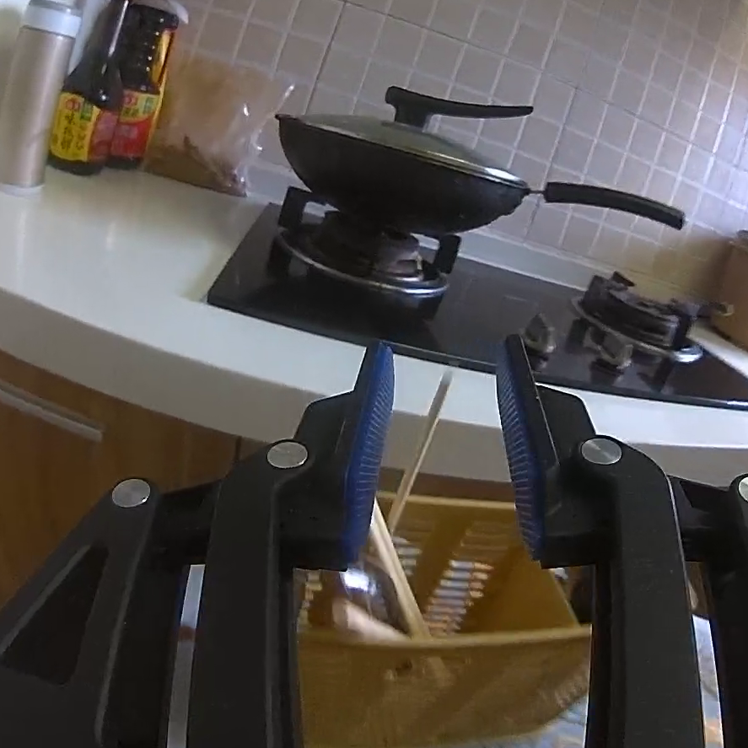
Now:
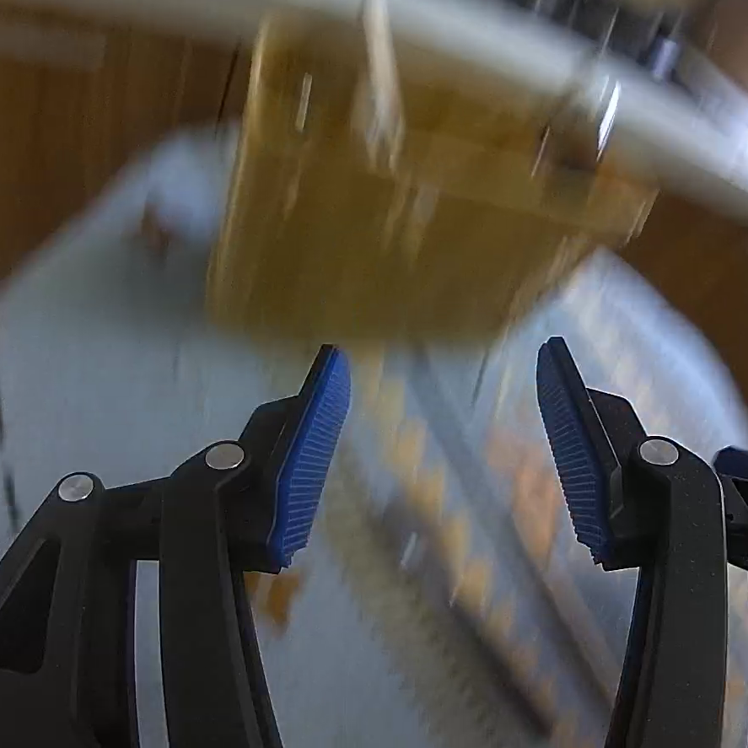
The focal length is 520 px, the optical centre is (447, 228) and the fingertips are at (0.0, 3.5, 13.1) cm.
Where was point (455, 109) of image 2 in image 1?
[466, 523]
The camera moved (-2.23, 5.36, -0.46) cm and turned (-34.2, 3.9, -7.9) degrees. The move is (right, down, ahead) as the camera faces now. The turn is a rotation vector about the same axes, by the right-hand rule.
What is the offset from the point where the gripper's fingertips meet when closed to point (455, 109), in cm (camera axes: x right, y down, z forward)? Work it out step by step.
Match in image 1: (466, 523)
Lens distortion: too large to triangulate
Depth by eye ≈ 25.4 cm
Right of the camera = (x − centre x) × depth / focal length = (455 − 447) × 25.4 / 520 = 0.4 cm
Down from the camera = (y − centre y) × depth / focal length = (109 − 228) × 25.4 / 520 = -5.8 cm
From the fingertips = (right, down, depth) − fingertips = (0.4, -5.8, 25.4) − (0.0, 3.5, 13.1) = (0.4, -9.3, 12.3) cm
Between the fingers? no
